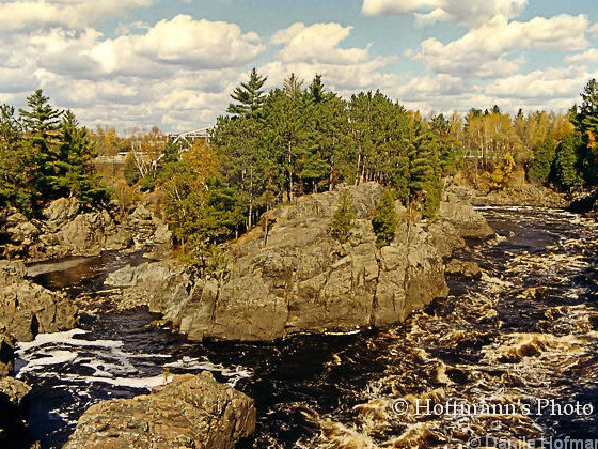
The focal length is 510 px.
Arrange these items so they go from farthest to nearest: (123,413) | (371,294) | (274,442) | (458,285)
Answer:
(458,285)
(371,294)
(274,442)
(123,413)

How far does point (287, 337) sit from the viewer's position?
4868 centimetres

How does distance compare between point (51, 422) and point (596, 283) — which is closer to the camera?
point (51, 422)

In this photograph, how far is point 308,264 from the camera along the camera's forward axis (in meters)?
52.4

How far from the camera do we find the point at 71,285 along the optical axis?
65.8m

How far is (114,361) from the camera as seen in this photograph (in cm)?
4420

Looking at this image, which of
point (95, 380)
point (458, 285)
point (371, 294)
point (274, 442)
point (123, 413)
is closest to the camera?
point (123, 413)

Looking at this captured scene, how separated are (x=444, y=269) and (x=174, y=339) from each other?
35.4 metres

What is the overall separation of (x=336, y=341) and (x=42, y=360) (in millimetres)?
25687

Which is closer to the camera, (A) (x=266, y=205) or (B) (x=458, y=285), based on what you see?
(B) (x=458, y=285)

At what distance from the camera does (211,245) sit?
55.0 metres

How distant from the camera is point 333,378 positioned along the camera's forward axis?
40267 millimetres

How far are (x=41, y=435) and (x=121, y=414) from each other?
10.6 metres

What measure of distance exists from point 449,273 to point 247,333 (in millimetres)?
30732

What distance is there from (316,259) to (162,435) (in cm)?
2899

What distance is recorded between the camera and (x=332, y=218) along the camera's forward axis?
5765cm

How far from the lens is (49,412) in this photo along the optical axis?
3632cm

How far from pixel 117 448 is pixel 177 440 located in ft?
10.5

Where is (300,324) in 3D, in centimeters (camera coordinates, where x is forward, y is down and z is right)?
(4978, 969, 16)

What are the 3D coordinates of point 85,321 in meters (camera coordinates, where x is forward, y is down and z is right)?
(53.48, 9.98, -21.99)

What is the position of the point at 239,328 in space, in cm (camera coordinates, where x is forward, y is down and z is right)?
(4820, 976, -555)

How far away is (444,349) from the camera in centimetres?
4464

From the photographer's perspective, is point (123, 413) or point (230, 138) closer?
point (123, 413)
